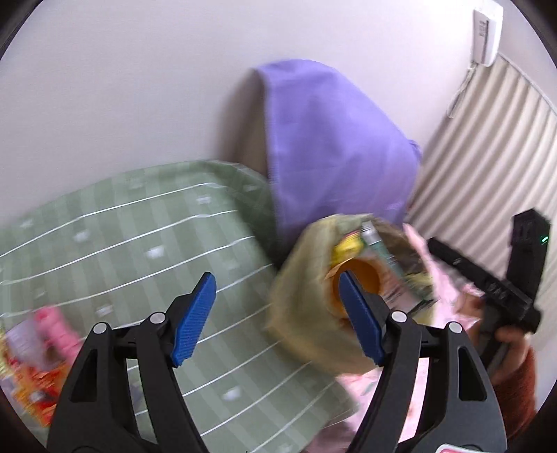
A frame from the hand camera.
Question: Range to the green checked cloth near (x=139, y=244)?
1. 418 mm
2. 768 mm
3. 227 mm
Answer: 3.

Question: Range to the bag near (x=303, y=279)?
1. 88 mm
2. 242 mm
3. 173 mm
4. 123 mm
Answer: 2.

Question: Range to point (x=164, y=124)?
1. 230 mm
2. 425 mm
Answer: 1.

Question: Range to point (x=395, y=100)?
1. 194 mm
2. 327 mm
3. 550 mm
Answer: 3.

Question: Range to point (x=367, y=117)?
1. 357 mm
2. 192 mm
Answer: 1.

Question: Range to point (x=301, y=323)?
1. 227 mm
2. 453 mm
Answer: 1.

